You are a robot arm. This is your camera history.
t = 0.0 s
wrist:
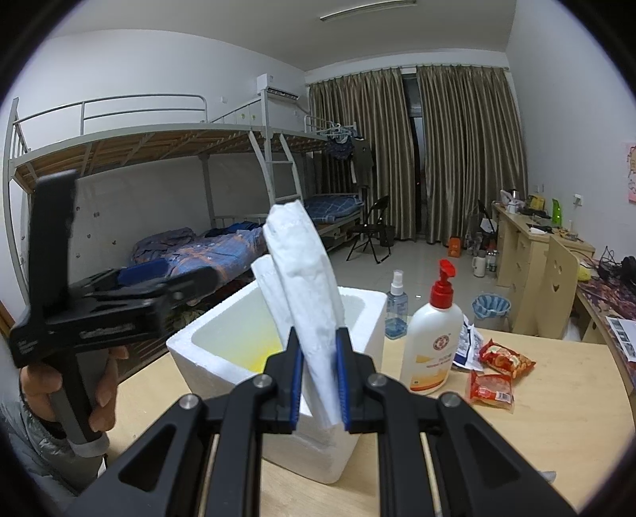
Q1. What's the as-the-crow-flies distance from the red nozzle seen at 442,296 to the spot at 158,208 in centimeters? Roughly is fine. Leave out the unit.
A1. 245

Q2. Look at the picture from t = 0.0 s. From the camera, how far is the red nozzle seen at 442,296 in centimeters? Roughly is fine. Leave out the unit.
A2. 24

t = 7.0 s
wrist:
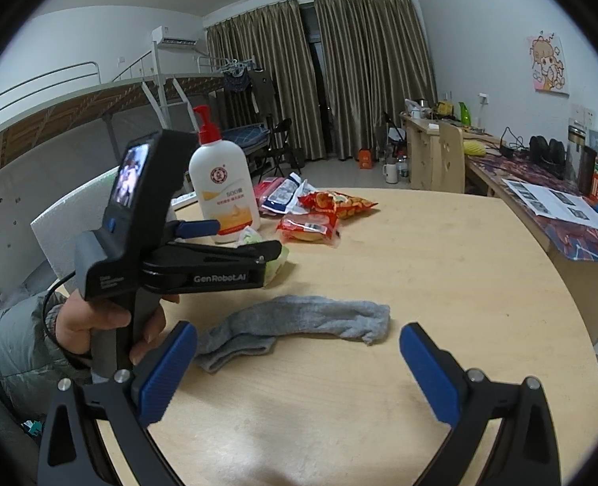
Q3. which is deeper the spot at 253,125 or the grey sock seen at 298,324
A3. spot at 253,125

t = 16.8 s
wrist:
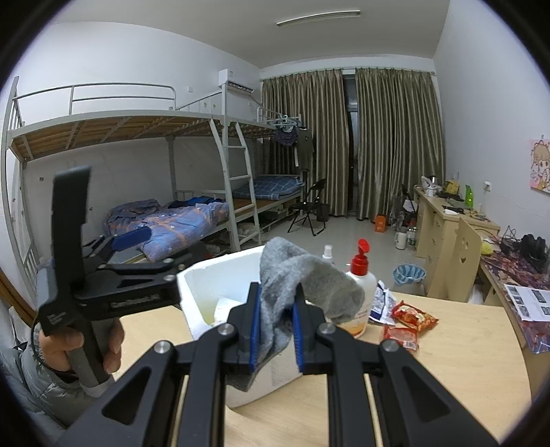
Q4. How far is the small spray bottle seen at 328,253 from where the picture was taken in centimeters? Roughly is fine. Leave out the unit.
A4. 45

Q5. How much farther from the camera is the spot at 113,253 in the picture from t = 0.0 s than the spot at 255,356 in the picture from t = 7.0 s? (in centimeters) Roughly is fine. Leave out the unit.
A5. 140

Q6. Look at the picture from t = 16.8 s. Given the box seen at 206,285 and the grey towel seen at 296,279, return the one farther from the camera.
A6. box

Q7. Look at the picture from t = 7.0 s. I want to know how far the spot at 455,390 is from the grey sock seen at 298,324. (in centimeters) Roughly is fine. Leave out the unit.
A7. 14

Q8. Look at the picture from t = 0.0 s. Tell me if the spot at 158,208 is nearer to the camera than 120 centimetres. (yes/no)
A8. No.

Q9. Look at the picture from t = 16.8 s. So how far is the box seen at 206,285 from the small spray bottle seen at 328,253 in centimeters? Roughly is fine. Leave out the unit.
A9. 26

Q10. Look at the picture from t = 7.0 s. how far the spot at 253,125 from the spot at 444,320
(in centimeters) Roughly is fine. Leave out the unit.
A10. 375

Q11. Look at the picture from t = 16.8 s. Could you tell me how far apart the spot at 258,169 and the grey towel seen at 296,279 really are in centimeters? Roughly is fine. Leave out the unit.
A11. 407

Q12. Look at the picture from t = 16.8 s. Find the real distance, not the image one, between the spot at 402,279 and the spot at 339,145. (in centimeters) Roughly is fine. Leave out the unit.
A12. 264

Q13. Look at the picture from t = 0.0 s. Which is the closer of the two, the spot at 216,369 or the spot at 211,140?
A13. spot at 216,369

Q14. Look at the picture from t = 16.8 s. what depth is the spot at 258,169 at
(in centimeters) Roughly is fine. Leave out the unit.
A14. 396

